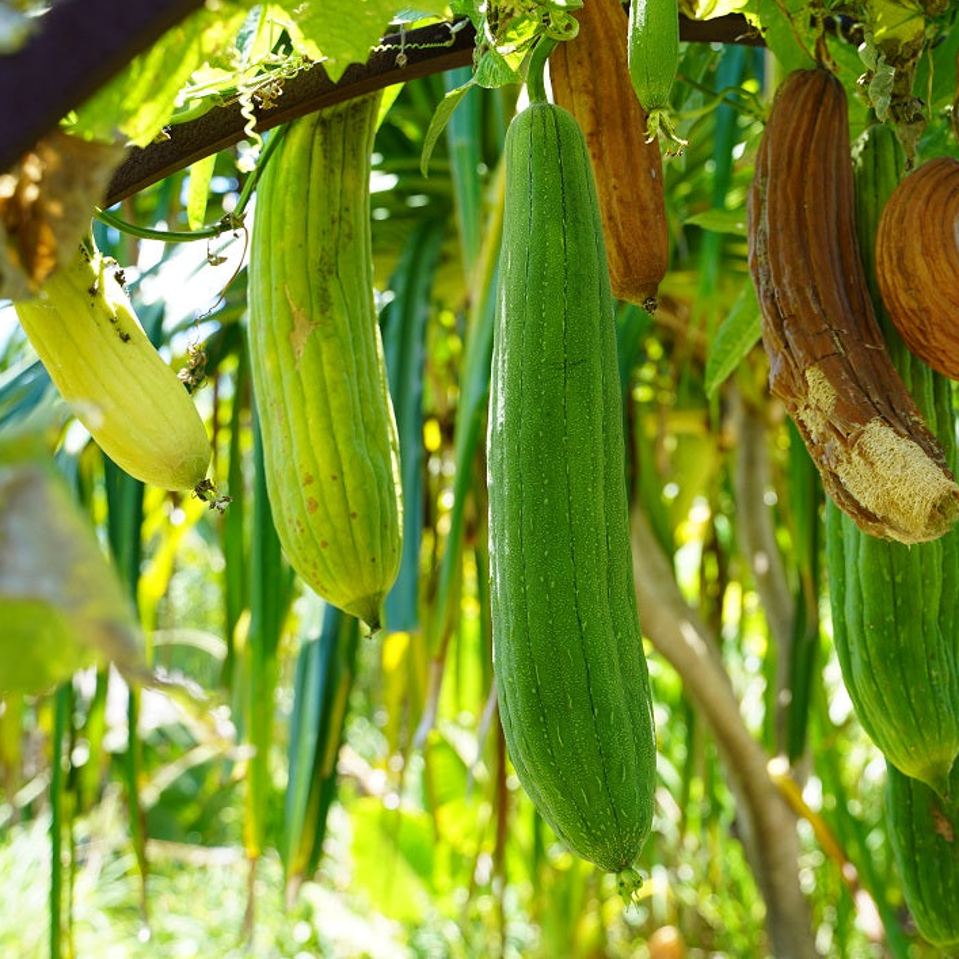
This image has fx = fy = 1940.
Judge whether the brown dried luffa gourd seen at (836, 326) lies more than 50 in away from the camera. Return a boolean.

False

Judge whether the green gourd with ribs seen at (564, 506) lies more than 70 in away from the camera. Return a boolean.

False

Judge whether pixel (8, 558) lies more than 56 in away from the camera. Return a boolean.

False

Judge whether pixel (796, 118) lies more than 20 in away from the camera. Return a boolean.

True

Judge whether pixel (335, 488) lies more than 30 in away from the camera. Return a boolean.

True

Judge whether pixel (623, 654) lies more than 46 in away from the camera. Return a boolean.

False

